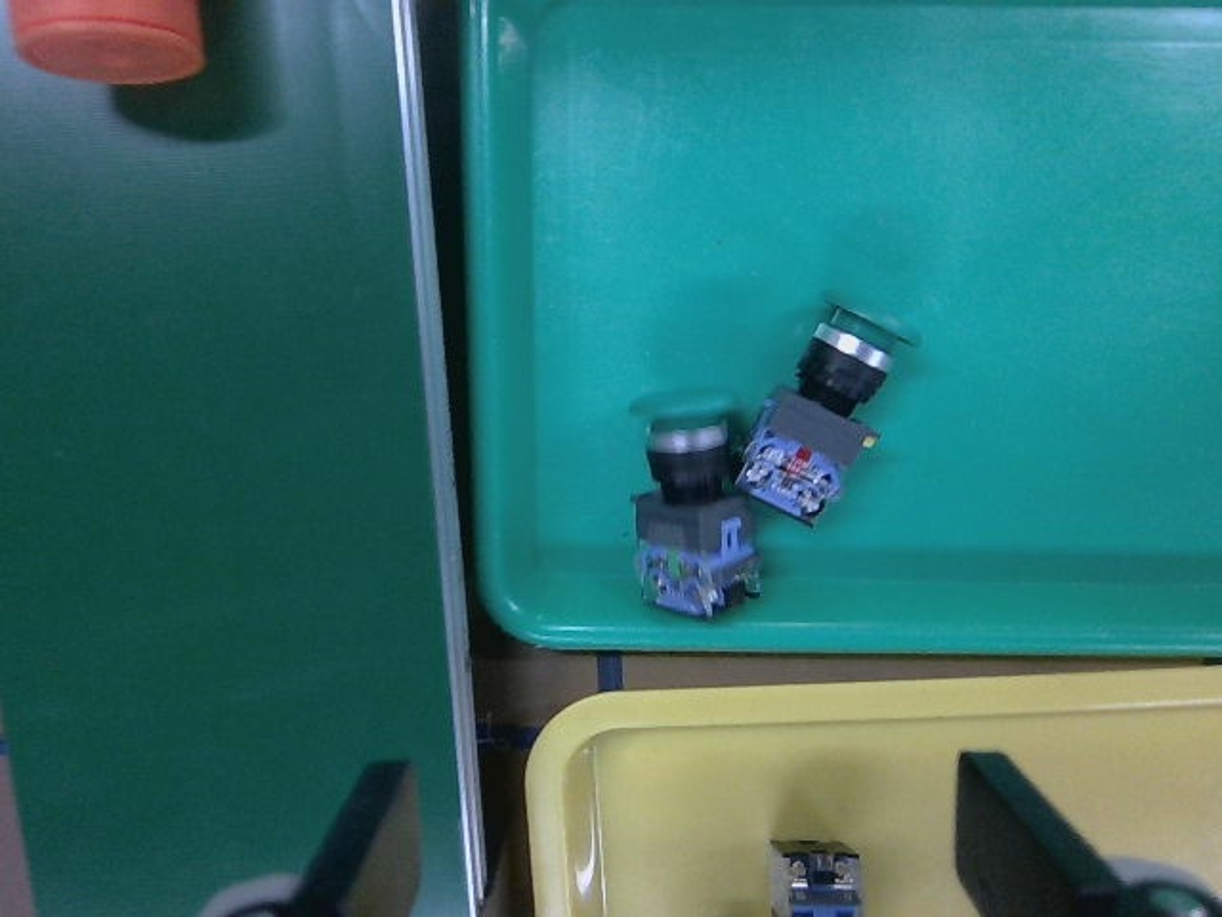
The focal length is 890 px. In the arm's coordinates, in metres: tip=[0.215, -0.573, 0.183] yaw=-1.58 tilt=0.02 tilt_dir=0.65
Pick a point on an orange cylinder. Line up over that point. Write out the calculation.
Orange cylinder: pixel (83, 39)
Going straight down, the gripper lands at: (655, 576)
Gap right in the picture ≈ -0.145 m
Gap up in the picture ≈ 0.162 m
Picture right, in the arm's axes = (cos(yaw), sin(yaw)) = (cos(-1.58), sin(-1.58)) = (-0.009, -1.000)
Picture up, in the arm's axes = (-sin(yaw), cos(yaw)) = (1.000, -0.009)
Move = gap right × picture right + gap up × picture up = -0.145 × (-0.009, -1.000) + 0.162 × (1.000, -0.009) = (0.163, 0.144) m
Goal = tip + move = (0.215, -0.573) + (0.163, 0.144) = (0.378, -0.429) m
Distance to move = √(0.163² + 0.144²) = 0.217 m
Lined up before moving (within 0.02 m)? 0.217 ≥ 0.02, so no
